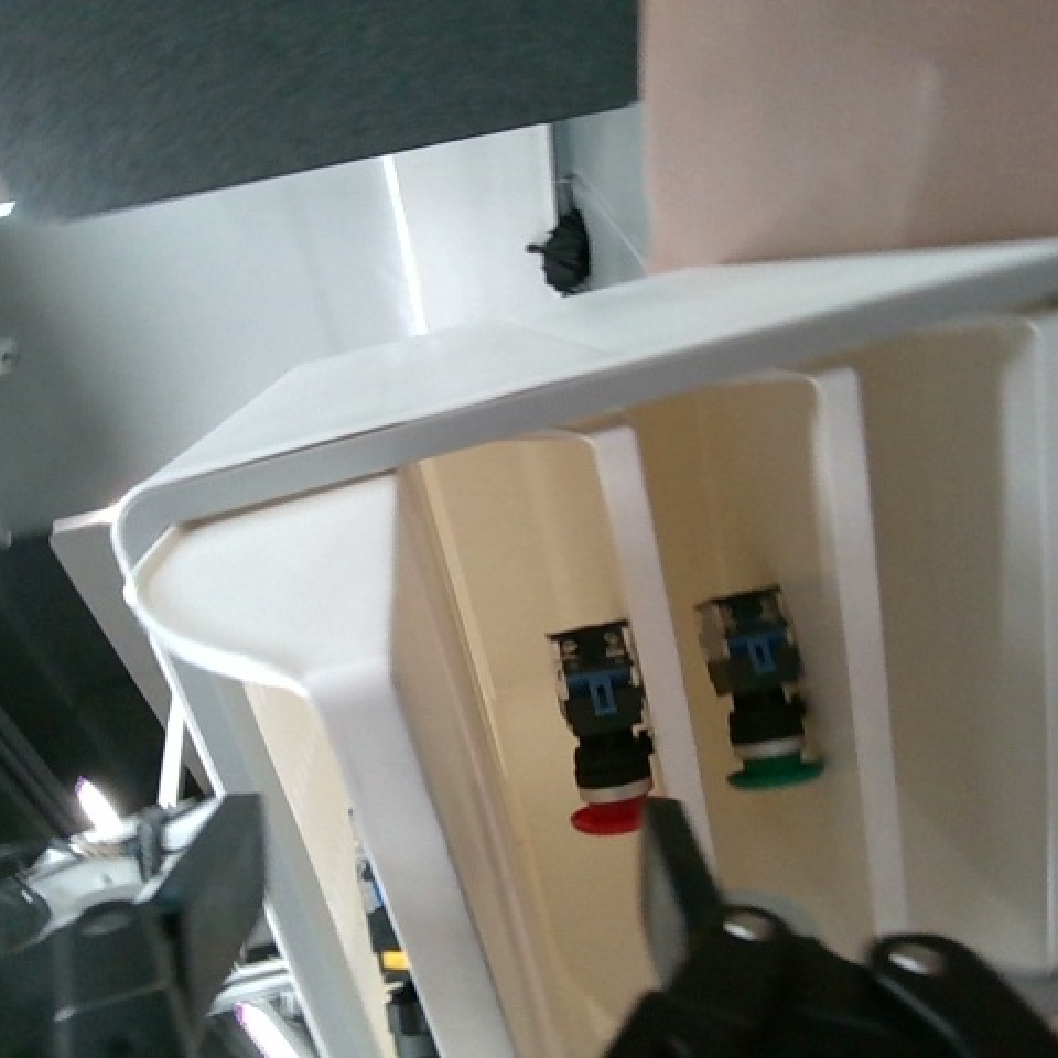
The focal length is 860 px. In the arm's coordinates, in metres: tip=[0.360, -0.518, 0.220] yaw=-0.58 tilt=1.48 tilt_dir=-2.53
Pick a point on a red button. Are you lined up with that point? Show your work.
Red button: at (602, 750)
Where the gripper would land if it went straight down: right of the image
Error right in the image ≈ -0.017 m
Error up in the image ≈ -0.160 m
Image right, in the arm's axes = (cos(yaw), sin(yaw)) = (cos(-0.58), sin(-0.58)) = (0.836, -0.548)
Image up, in the arm's axes = (-sin(yaw), cos(yaw)) = (0.548, 0.836)
Move = error right · image right + error up · image up = -0.017 · (0.836, -0.548) + (-0.160) · (0.548, 0.836) = (-0.102, -0.124) m
New position = tip + move = (0.360, -0.518) + (-0.102, -0.124) = (0.258, -0.642) m
Length of the move = √((-0.102)² + (-0.124)²) = 0.161 m
Lined up (within 0.02 m)? 0.161 ≥ 0.02, so no
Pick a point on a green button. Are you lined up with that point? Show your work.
Green button: at (763, 708)
Where the gripper would land if it went straight down: right of the image
Error right in the image ≈ -0.018 m
Error up in the image ≈ -0.175 m
Image right, in the arm's axes = (cos(yaw), sin(yaw)) = (cos(-0.58), sin(-0.58)) = (0.836, -0.548)
Image up, in the arm's axes = (-sin(yaw), cos(yaw)) = (0.548, 0.836)
Move = error right · image right + error up · image up = -0.018 · (0.836, -0.548) + (-0.175) · (0.548, 0.836) = (-0.111, -0.136) m
New position = tip + move = (0.360, -0.518) + (-0.111, -0.136) = (0.249, -0.654) m
Length of the move = √((-0.111)² + (-0.136)²) = 0.176 m
Lined up (within 0.02 m)? 0.176 ≥ 0.02, so no
